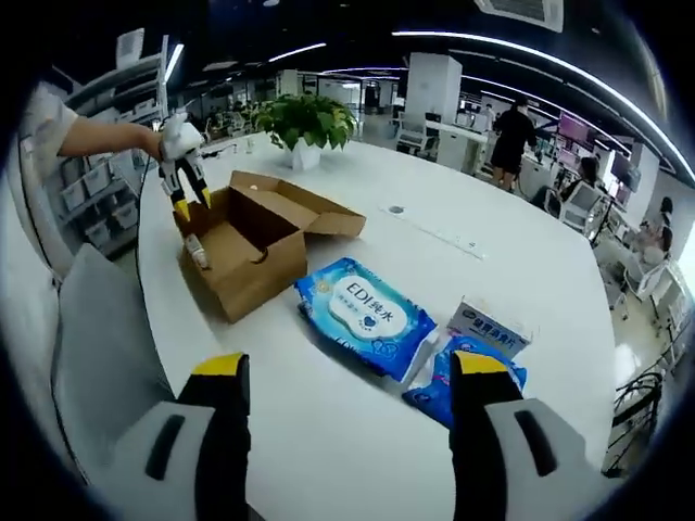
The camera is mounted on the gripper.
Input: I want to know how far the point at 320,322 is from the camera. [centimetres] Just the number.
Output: 27.2
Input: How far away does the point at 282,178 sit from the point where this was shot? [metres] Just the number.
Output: 0.739
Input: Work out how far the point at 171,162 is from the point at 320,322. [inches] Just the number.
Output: 15.3
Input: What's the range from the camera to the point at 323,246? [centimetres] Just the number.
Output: 44.3
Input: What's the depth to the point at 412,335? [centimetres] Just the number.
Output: 25.9
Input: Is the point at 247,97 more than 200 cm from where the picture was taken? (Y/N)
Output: Y.
